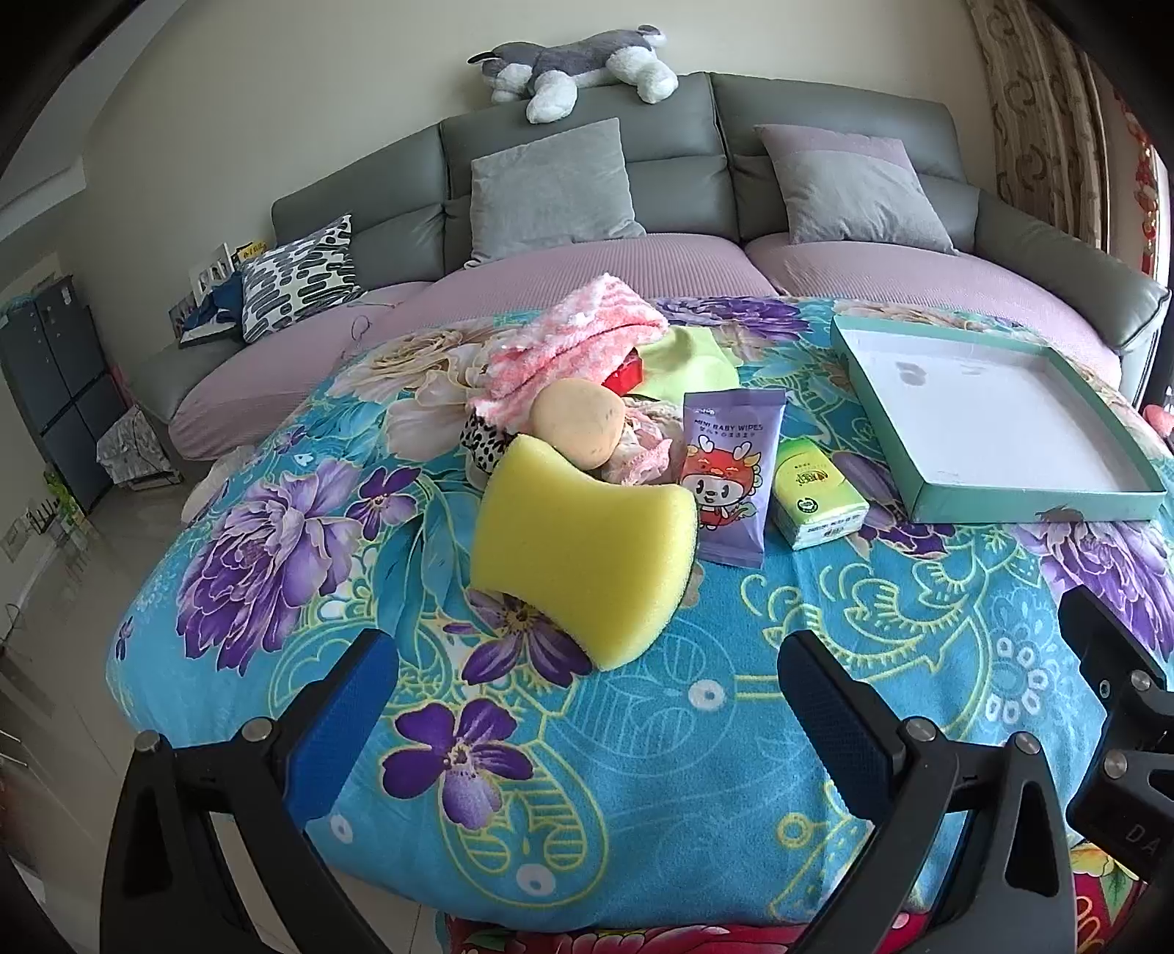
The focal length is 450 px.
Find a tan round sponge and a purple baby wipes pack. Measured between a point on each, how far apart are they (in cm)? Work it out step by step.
Tan round sponge: at (579, 421), depth: about 22.7 cm
Purple baby wipes pack: at (729, 478), depth: about 22.3 cm
Gap across the image: about 8.2 cm
Depth gap = 22.7 - 22.3 = 0.4 cm
Total distance = sqrt(gap across the image^2 + depth gap^2) = sqrt(8.2^2 + 0.4^2) = 8.2 cm
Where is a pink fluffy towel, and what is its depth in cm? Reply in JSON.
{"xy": [565, 345], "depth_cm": 26.3}
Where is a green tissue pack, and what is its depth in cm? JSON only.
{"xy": [815, 496], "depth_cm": 21.0}
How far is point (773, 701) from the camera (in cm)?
15.8
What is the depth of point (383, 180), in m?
1.04
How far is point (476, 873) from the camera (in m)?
0.12
